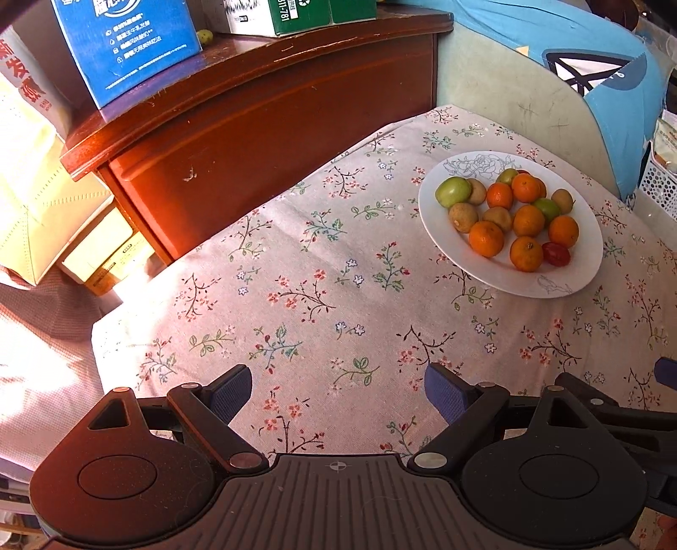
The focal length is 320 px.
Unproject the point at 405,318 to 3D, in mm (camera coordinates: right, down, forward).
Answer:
(52, 21, 247)

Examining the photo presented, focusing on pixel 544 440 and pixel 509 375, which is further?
pixel 509 375

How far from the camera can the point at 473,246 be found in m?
0.26

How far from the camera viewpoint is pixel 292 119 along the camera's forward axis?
300mm

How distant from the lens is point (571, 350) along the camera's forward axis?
0.21 meters

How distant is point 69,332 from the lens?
1.075 feet

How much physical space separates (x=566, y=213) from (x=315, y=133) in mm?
295

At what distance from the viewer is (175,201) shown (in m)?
0.28

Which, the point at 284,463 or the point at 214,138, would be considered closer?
the point at 284,463

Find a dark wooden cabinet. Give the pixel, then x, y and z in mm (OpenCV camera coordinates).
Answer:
(254, 122), at (-85, -170, 275)

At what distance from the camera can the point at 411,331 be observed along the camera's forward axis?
0.24m

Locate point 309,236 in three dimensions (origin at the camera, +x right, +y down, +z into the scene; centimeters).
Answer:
(-2.9, -5.5, 30.4)

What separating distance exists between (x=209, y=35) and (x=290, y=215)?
27.7cm

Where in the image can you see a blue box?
(127, 41)

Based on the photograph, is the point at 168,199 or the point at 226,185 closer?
the point at 168,199

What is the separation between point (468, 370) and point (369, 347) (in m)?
0.08

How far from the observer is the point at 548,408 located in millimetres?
72

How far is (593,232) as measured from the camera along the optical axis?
0.805ft

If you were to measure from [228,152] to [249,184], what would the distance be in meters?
0.05
